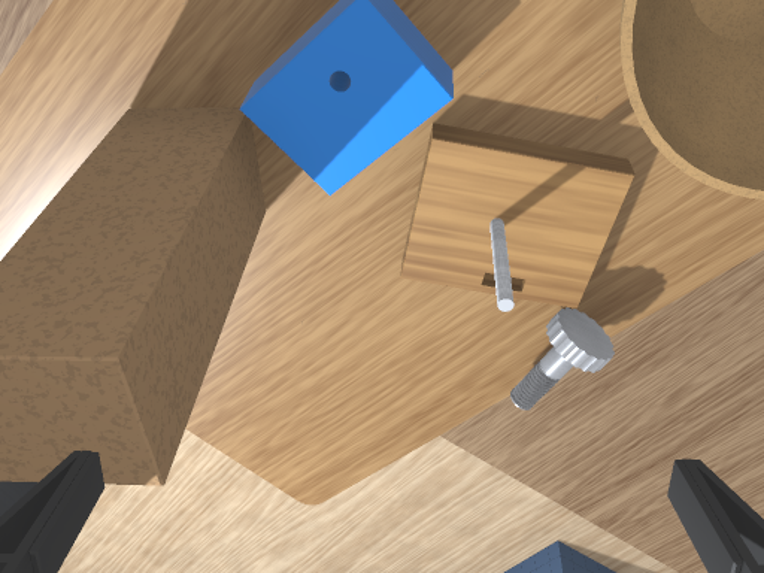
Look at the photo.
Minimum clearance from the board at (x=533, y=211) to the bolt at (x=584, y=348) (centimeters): 0.7 cm
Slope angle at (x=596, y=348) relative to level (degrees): 89°
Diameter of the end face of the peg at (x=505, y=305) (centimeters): 0.7 cm
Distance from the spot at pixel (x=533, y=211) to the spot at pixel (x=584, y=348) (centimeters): 8.4 cm
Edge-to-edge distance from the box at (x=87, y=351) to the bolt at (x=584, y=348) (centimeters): 16.7 cm
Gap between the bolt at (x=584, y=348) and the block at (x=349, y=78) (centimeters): 14.1 cm
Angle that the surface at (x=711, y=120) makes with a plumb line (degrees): 28°
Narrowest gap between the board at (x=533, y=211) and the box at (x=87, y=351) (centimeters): 7.7 cm
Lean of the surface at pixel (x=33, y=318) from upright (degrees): 0°
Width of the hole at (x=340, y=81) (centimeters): 0.9 cm
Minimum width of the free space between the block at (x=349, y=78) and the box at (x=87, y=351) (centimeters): 1.1 cm
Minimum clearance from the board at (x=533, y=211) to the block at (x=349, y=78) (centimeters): 1.4 cm
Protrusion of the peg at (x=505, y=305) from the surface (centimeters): 6.5 cm
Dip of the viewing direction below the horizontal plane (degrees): 52°
